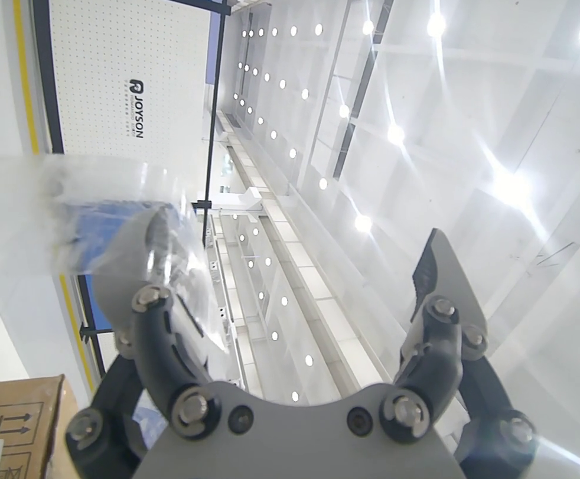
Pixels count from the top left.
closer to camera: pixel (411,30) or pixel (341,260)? pixel (411,30)
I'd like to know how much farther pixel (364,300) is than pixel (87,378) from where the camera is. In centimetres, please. 391 centimeters
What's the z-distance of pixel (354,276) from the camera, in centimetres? 714 centimeters
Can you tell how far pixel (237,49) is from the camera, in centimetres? 1097 centimeters
